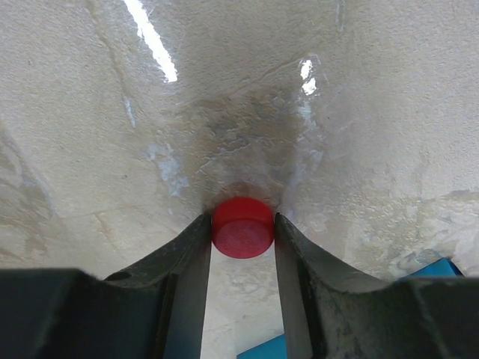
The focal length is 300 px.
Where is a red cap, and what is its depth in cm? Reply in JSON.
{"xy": [243, 222], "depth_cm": 13.5}
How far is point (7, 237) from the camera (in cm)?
15.9
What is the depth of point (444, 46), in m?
0.102
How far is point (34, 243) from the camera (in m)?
0.162
